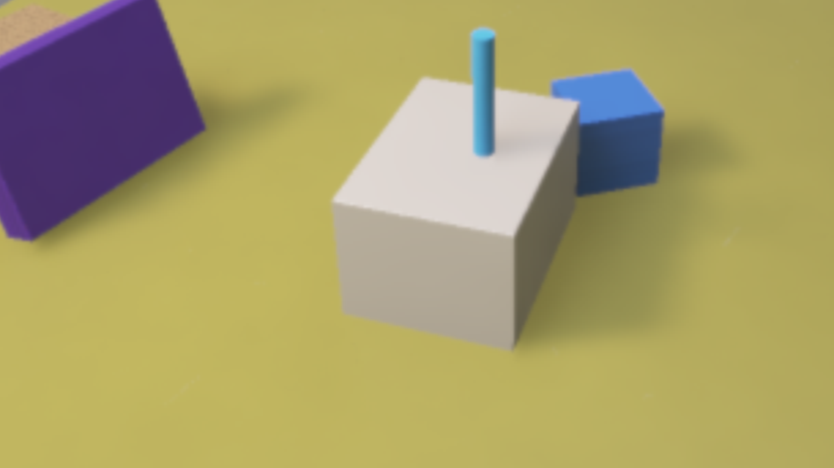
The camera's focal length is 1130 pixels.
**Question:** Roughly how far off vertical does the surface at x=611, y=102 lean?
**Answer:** about 90°

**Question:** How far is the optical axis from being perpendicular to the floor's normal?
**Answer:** about 37°

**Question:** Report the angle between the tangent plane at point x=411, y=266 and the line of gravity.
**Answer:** about 0°

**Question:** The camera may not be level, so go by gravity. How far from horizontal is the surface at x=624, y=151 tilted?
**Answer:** about 90°

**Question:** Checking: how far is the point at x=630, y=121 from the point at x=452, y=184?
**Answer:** about 0.12 meters

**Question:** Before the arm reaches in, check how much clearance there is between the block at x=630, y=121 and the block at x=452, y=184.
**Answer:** about 0.01 meters

